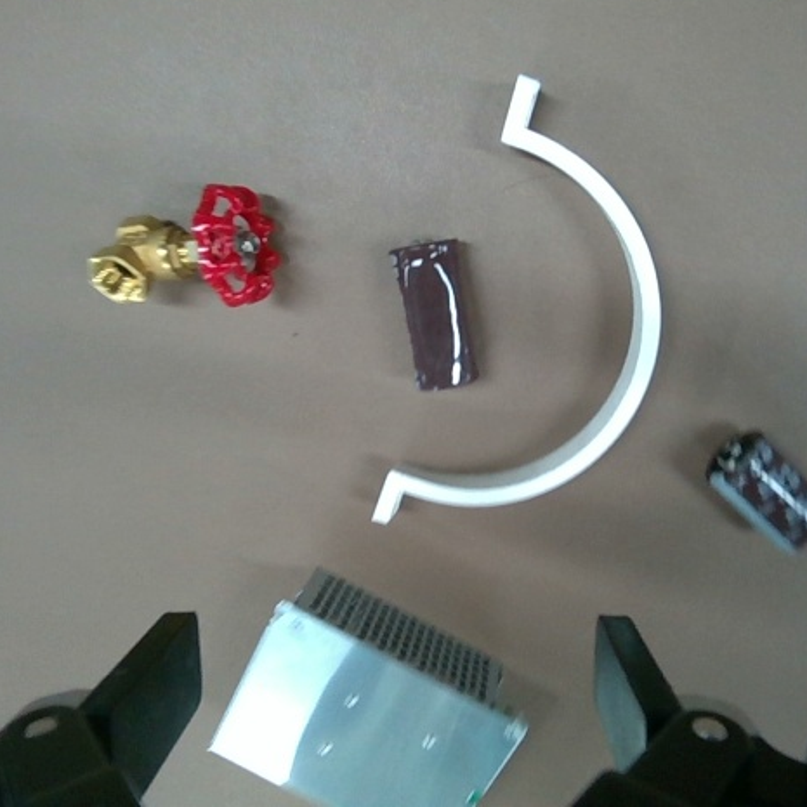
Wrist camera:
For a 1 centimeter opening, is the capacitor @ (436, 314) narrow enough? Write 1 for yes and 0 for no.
0
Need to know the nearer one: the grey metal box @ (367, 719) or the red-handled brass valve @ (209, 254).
the red-handled brass valve
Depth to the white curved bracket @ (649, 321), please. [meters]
about 0.274 meters
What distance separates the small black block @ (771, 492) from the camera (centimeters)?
about 27.7 centimeters
